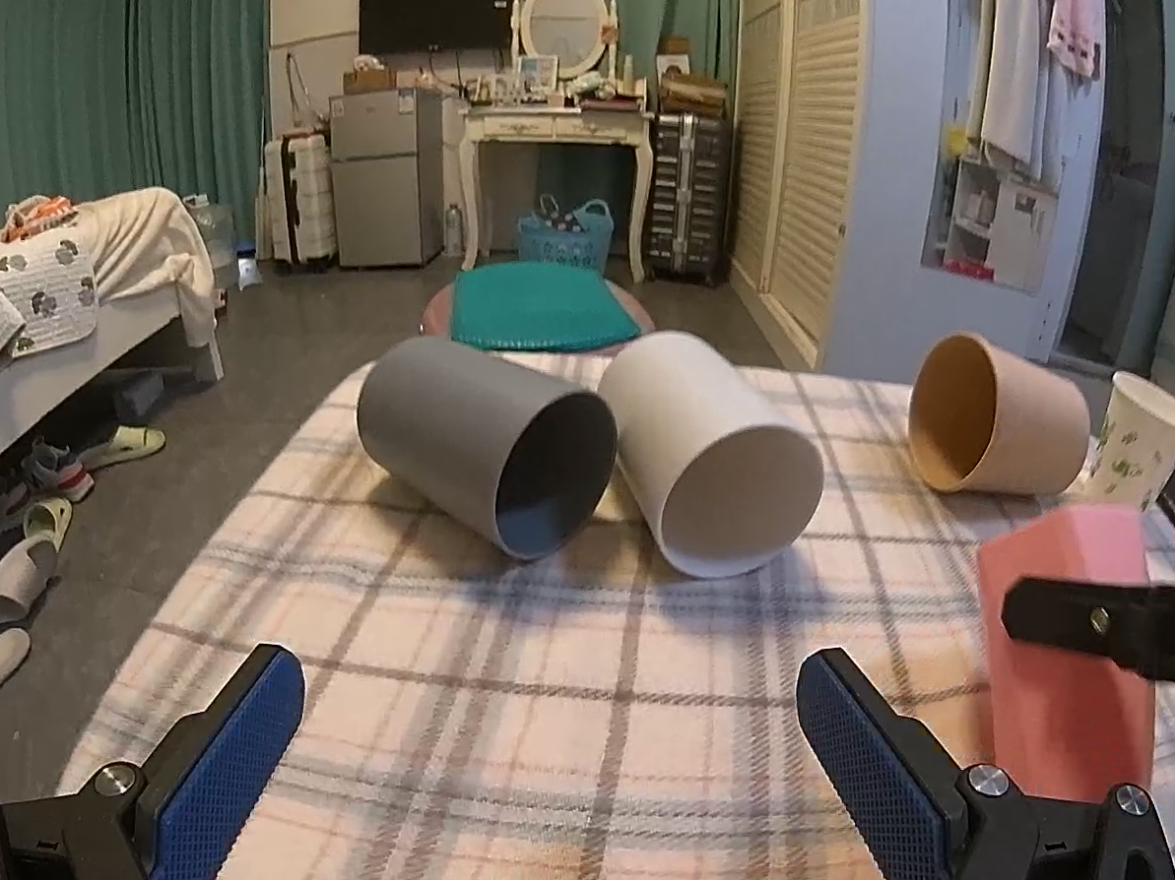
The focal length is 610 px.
If the image's left-right axis were kept as is, which side of the tan cup seen at (961, 421) would the grey cup seen at (507, 439) be on: left or right?
Answer: left
Looking at a see-through print of this image from behind, is the grey cup seen at (507, 439) to the left or right of the white cup seen at (726, 478)?
Answer: right
